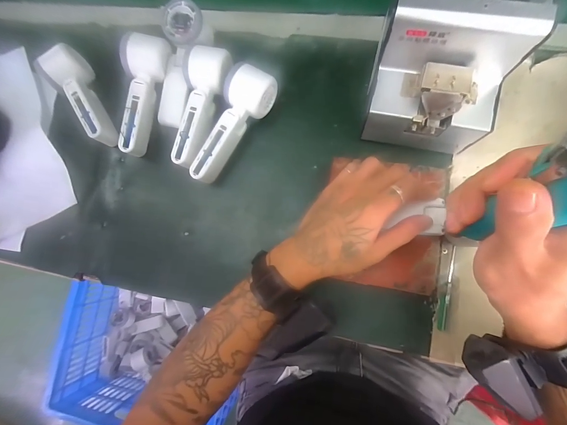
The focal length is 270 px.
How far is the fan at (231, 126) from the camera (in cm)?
36.6
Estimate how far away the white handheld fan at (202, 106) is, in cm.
36.6
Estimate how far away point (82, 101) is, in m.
0.36
